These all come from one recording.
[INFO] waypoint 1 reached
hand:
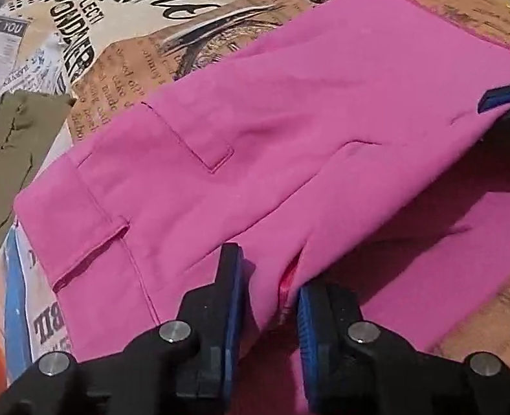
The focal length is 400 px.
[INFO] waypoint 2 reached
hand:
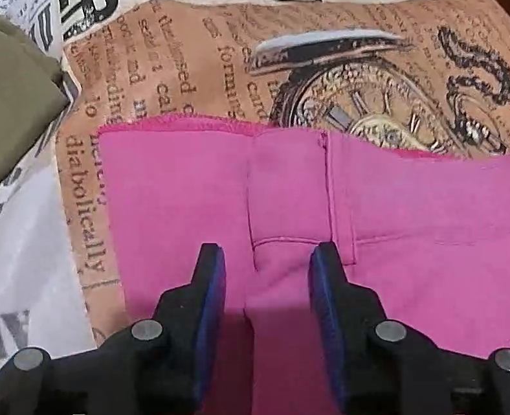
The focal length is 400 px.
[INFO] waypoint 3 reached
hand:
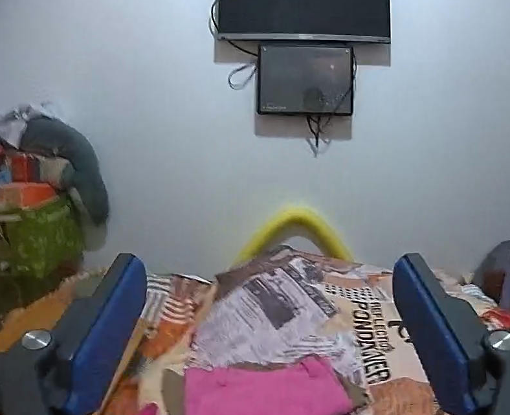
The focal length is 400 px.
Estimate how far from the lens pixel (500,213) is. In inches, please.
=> roughly 67.6 in
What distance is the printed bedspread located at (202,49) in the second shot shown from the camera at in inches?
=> roughly 7.2 in
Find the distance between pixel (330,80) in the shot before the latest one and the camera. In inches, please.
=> roughly 8.0 in
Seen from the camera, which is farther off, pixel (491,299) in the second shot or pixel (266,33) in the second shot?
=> pixel (266,33) in the second shot
